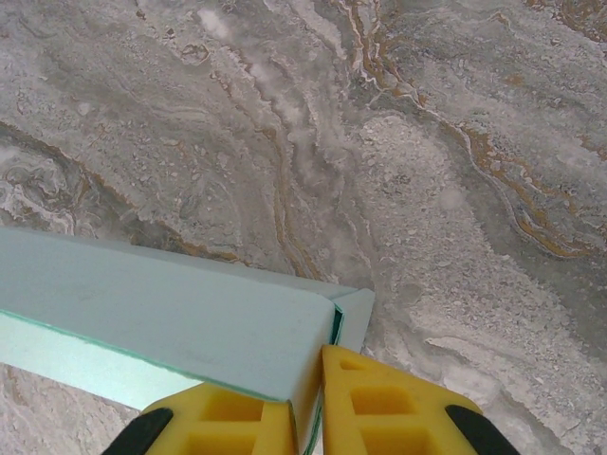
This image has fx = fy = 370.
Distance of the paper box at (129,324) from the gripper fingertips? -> The paper box at (129,324) is 4.5cm away.
